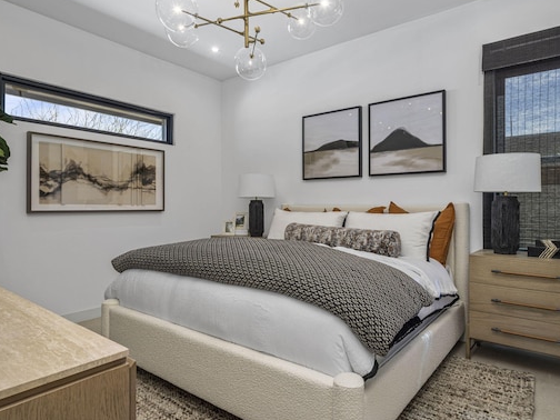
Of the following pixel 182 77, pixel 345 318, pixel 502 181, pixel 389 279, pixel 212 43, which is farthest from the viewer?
pixel 182 77

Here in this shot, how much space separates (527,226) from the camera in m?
2.60

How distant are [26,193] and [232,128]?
2300 mm

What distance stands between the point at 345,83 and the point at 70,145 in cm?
263

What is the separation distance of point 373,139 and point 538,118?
1.29 m

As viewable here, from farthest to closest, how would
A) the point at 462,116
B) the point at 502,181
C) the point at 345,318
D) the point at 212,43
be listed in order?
the point at 212,43 → the point at 462,116 → the point at 502,181 → the point at 345,318

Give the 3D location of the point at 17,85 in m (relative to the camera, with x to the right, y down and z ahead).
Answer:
(-2.17, -1.04, 3.12)

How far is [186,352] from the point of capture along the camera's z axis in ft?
5.95

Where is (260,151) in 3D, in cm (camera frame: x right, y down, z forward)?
(-22, -69, 430)

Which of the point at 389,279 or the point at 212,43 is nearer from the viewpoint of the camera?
the point at 389,279

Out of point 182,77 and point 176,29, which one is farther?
point 182,77

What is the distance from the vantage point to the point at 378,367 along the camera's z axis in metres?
1.40

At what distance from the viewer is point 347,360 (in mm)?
1348

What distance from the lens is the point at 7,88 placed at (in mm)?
3066

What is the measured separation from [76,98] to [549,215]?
4.08 metres

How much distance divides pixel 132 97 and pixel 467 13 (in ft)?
10.4

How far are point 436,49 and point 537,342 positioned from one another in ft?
7.77

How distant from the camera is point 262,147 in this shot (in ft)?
14.0

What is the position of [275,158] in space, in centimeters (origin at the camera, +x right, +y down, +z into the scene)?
(-5, -59, 417)

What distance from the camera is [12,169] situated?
3018mm

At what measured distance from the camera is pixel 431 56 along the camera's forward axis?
3.05 meters

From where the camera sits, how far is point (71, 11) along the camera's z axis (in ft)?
10.2

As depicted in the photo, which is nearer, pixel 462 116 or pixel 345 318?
pixel 345 318
